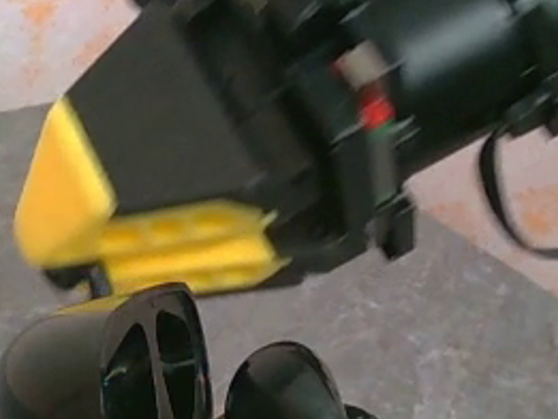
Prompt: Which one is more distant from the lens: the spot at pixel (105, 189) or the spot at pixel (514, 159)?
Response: Probably the spot at pixel (514, 159).

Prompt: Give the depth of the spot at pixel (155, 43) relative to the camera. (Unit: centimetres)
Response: It's roughly 20.8 centimetres from the lens.

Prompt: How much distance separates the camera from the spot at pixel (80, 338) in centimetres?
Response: Roughly 7.0 centimetres.

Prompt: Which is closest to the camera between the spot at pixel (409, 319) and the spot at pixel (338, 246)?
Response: Looks like the spot at pixel (338, 246).

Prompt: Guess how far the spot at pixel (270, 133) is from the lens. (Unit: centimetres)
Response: It's 19.8 centimetres away.

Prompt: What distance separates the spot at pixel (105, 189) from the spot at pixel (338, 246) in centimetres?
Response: It comes to 6.7 centimetres.

